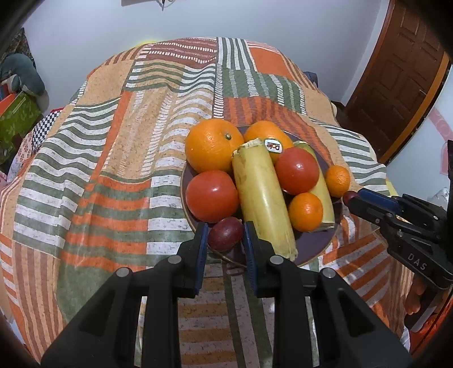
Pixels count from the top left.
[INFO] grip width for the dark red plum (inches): 0.9
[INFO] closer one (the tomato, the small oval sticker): tomato
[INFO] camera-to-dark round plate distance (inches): 6.2
